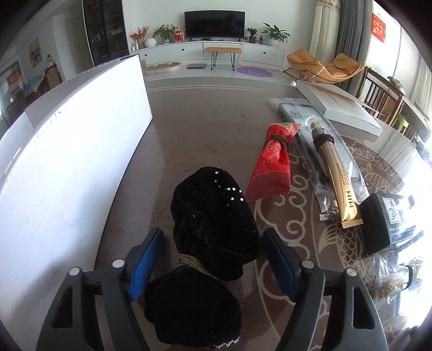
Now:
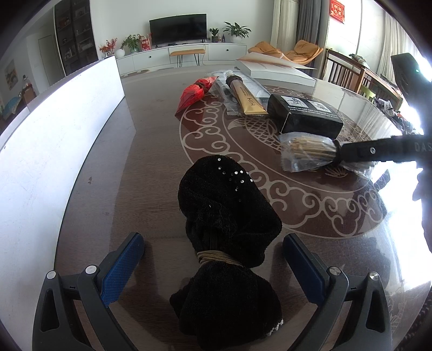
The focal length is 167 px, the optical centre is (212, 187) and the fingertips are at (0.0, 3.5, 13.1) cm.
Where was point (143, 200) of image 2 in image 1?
out of view
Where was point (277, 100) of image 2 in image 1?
[378, 207]
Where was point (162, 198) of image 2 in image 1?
out of view
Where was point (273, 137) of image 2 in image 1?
[359, 261]
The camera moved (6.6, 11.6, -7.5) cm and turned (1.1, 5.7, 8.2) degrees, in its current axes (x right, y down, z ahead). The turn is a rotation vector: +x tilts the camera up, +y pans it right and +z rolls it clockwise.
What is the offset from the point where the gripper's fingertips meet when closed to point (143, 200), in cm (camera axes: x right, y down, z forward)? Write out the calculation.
Same point in image 1: out of view, so can't triangulate
Depth: about 13.6 cm
Right of the camera: about -6.0 cm
Down from the camera: about 1.1 cm
Offset = (right, down, depth) - fingertips = (-6.0, 1.1, 13.6) - (0.0, 3.5, 13.1) = (-6.0, -2.4, 0.5) cm
Between the fingers? no
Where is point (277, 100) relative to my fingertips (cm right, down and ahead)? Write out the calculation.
Same point in image 1: (378, 207)
Lens distortion: too large to triangulate
Depth: about 18.3 cm
Right of the camera: about 8.5 cm
Down from the camera: about -11.2 cm
Offset = (right, down, depth) - fingertips = (8.5, -11.2, 18.3) - (0.0, 3.5, 13.1) = (8.5, -14.7, 5.2) cm
Between the fingers? no
